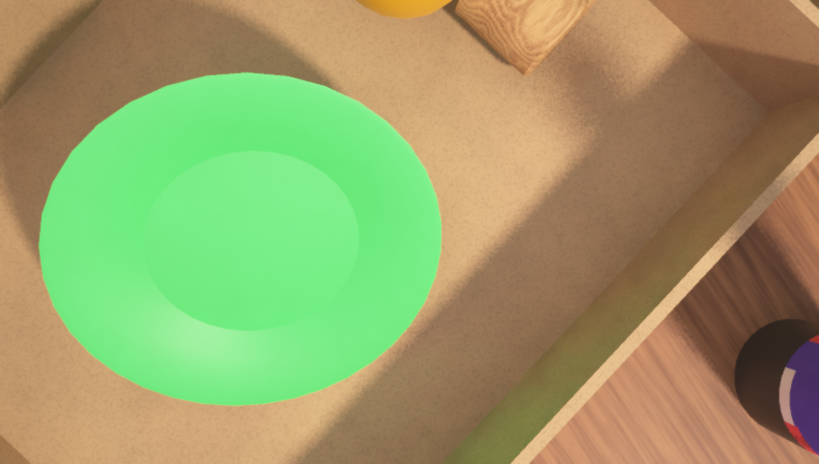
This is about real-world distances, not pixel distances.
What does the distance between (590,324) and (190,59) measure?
0.24 m

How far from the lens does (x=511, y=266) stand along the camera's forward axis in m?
0.32

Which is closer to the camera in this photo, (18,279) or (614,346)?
(614,346)

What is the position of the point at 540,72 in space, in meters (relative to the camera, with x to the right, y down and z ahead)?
(0.067, -0.082, 0.325)

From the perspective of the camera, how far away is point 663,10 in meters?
0.32

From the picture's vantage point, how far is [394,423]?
1.060 ft

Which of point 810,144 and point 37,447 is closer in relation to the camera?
point 810,144

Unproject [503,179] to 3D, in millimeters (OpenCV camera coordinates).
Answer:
(48, -27, 325)

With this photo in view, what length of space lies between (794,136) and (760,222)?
69 mm

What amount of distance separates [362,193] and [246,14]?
0.12 m

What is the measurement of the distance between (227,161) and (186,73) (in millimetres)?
89

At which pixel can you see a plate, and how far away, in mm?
(240, 239), 284 mm

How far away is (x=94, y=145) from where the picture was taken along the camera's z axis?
235mm

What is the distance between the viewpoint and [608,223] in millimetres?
324

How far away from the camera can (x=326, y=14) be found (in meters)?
0.33

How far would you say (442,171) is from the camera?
12.79 inches

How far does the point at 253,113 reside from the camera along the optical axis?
0.814 feet
